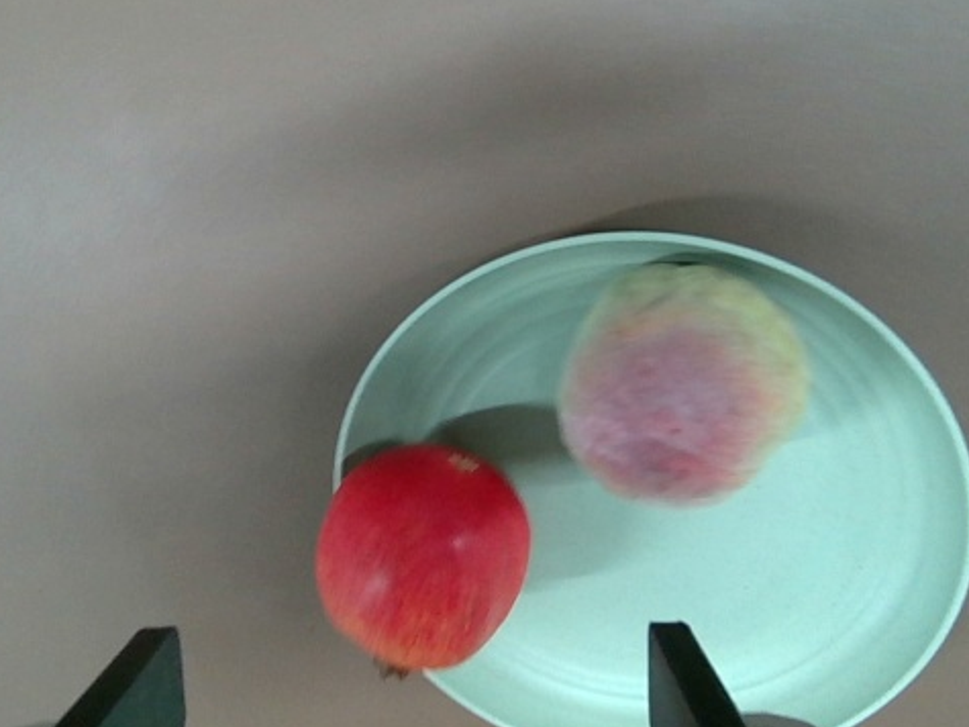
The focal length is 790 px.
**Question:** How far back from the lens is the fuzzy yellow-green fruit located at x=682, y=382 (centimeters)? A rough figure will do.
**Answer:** 23 centimeters

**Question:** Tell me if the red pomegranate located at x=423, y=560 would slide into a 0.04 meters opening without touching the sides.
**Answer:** No

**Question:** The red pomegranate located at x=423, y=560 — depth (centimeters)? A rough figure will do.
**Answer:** 27 centimeters

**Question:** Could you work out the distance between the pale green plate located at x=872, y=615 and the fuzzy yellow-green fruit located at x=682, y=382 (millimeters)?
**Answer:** 142 millimeters

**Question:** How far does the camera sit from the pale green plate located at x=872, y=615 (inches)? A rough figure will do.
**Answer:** 12 inches

